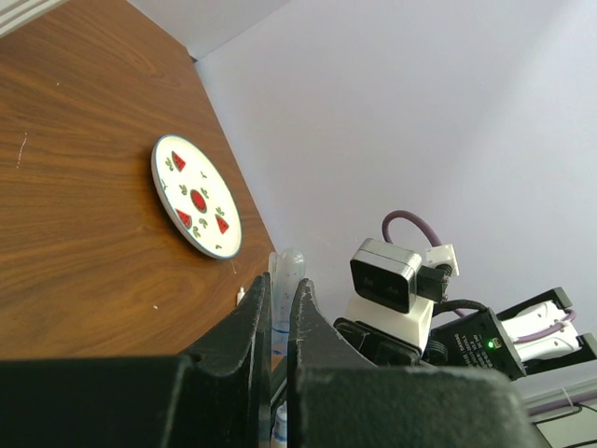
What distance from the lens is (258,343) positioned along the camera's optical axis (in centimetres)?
8.5

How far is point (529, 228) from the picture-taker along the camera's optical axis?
740 millimetres

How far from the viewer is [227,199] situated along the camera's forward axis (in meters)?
0.65

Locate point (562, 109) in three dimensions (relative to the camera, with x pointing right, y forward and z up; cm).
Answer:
(51.5, 71.8, 23.4)

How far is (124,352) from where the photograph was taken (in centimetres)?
32.9

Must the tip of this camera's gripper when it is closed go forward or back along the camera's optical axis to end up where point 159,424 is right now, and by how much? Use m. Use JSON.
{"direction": "back", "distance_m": 0.117}

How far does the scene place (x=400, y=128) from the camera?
0.80 metres

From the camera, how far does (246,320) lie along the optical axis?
0.10m

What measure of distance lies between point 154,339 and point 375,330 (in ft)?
0.79

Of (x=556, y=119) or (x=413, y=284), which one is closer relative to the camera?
(x=413, y=284)

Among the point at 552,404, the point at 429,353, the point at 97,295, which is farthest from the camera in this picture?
the point at 552,404

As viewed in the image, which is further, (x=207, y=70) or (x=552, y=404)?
(x=207, y=70)

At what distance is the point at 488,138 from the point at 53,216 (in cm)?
76.9

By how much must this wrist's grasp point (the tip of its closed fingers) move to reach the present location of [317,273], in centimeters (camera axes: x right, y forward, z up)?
(3.9, 71.5, -8.4)

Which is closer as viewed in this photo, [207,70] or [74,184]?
[74,184]

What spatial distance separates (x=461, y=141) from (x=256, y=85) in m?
0.49

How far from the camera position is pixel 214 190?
63.0cm

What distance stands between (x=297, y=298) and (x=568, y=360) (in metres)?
0.47

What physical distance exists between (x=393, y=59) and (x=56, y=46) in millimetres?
640

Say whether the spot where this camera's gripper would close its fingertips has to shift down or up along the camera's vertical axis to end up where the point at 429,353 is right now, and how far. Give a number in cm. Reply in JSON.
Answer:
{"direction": "down", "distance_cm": 7.6}

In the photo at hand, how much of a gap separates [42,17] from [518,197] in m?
0.84

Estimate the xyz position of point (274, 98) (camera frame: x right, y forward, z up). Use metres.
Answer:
(-0.072, 0.880, 0.312)

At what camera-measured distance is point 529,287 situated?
0.74 meters

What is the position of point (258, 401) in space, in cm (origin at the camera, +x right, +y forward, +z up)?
(-0.8, 6.0, -2.9)

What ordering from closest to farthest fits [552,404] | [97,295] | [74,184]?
[97,295] < [74,184] < [552,404]

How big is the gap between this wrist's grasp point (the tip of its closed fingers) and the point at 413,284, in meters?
0.11

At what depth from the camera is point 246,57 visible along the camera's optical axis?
896mm
